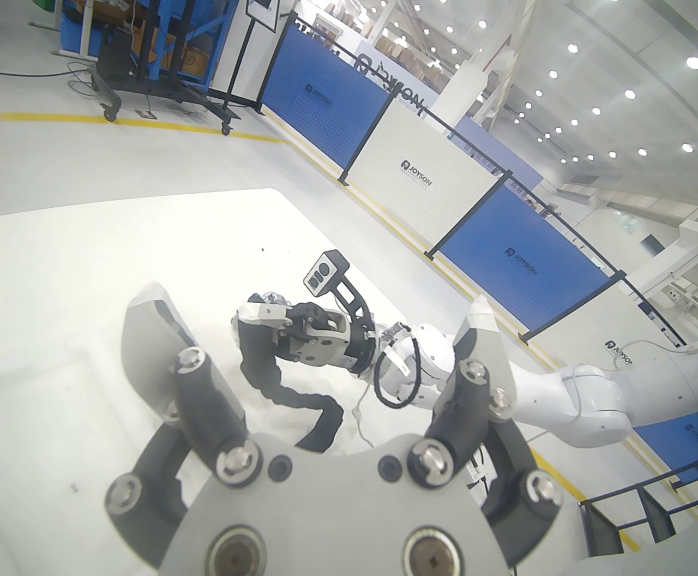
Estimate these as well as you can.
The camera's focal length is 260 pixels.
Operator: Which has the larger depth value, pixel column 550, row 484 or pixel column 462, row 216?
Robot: Pixel column 462, row 216.
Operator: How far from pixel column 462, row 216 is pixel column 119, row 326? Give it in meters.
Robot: ~2.93 metres.
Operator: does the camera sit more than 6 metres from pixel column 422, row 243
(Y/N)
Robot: N.
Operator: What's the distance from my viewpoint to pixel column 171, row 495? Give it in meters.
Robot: ~0.07 metres.
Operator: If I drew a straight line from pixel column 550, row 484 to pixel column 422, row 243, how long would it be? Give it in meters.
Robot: ~3.16 metres.
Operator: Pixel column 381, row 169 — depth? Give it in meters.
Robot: ~2.87 metres.
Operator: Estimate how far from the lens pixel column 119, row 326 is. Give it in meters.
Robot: ~0.34 metres.
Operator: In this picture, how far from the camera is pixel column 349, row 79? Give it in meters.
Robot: ~2.81 metres.
